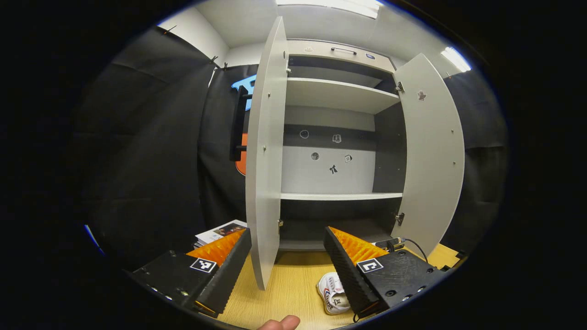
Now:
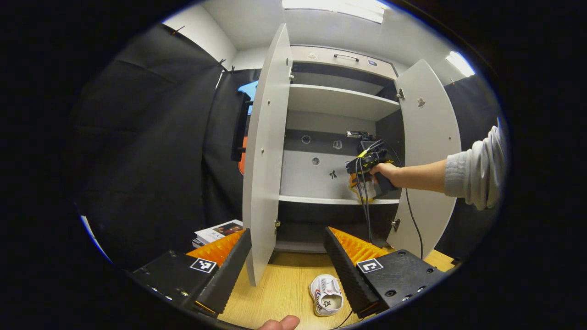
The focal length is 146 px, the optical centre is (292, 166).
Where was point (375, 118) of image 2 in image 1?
[374, 111]
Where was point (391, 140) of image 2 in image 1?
[391, 133]
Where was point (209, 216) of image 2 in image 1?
[208, 217]
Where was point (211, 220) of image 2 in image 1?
[210, 222]
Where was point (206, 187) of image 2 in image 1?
[203, 188]
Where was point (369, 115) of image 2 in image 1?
[368, 108]
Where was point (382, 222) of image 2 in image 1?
[386, 216]
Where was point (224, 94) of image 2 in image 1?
[217, 91]
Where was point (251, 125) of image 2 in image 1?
[251, 121]
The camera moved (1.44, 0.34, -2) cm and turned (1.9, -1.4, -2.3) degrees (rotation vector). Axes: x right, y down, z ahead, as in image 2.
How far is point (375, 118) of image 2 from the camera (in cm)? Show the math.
Match in image 1: (374, 111)
Lens distortion: too large to triangulate
Estimated depth ≈ 63.2 cm
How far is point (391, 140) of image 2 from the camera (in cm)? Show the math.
Match in image 1: (391, 133)
Lens distortion: too large to triangulate
Estimated depth ≈ 53.8 cm
